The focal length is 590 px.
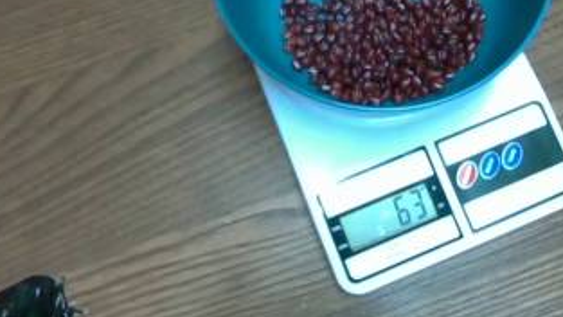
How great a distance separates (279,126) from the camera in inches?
13.40

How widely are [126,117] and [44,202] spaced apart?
6.8 centimetres

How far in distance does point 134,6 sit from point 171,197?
0.130m

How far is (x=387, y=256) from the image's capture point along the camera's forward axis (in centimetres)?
32.4

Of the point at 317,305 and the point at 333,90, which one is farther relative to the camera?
the point at 317,305

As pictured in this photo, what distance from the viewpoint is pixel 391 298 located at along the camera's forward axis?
0.335 meters

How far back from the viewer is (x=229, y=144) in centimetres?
36.4

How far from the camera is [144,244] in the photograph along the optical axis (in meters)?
0.358

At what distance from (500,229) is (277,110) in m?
0.144

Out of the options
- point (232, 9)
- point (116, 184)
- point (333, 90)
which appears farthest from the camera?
point (116, 184)

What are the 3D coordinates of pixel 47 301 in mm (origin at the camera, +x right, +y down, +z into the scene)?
(-36, 22, 99)

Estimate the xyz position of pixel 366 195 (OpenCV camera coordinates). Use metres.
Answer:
(0.048, 0.020, 0.328)

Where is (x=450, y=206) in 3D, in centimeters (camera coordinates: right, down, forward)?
(9.6, 2.7, 32.4)

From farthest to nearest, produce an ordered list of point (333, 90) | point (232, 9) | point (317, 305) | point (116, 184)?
point (116, 184)
point (317, 305)
point (333, 90)
point (232, 9)

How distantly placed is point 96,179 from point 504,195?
0.241 meters

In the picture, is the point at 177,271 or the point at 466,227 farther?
the point at 177,271

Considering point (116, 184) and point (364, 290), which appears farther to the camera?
point (116, 184)

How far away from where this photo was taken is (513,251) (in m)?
0.331

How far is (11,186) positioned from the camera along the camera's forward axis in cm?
37.5

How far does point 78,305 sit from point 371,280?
16.7cm

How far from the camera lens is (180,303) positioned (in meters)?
0.349

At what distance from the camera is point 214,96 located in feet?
1.218

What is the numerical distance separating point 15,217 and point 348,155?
0.201 meters
